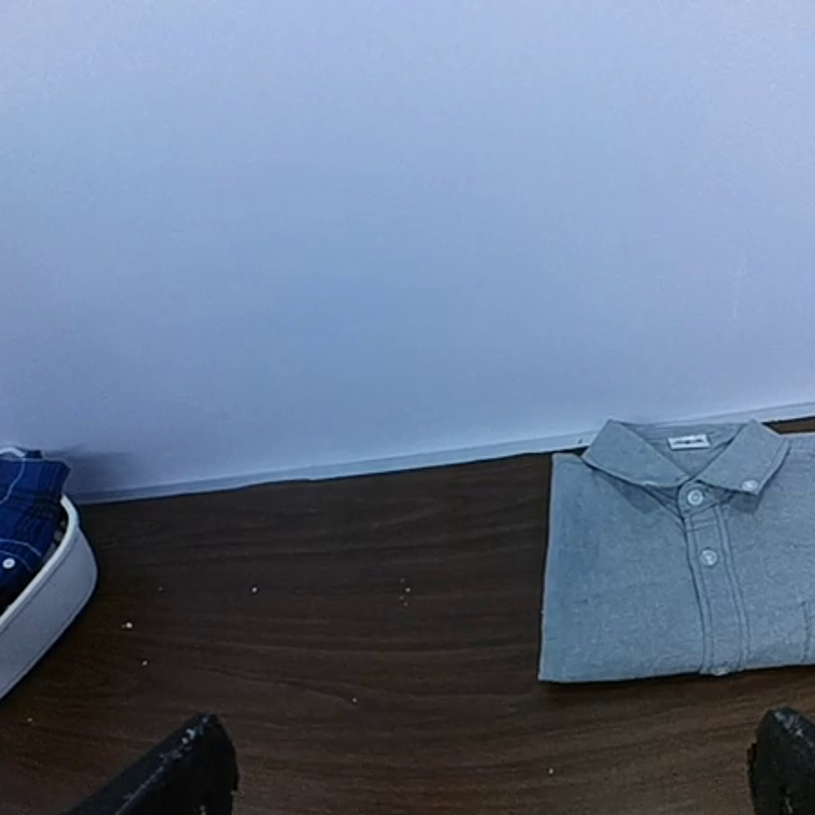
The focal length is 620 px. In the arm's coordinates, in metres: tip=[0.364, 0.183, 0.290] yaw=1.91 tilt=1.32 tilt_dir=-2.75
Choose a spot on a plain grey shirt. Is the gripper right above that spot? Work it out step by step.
Plain grey shirt: at (716, 553)
Where the gripper would land: below the image
Gap right in the image ≈ 0.106 m
Gap up in the image ≈ 0.222 m
Image right, in the arm's axes = (cos(yaw), sin(yaw)) = (cos(1.91), sin(1.91)) = (-0.333, 0.943)
Image up, in the arm's axes = (-sin(yaw), cos(yaw)) = (-0.943, -0.333)
Move = gap right × image right + gap up × image up = 0.106 × (-0.333, 0.943) + 0.222 × (-0.943, -0.333) = (-0.245, 0.026) m
New position = tip + move = (0.364, 0.183) + (-0.245, 0.026) = (0.119, 0.209) m
Distance to move = √((-0.245)² + 0.026²) = 0.246 m
Lined up (within 0.02 m)? 0.246 ≥ 0.02, so no
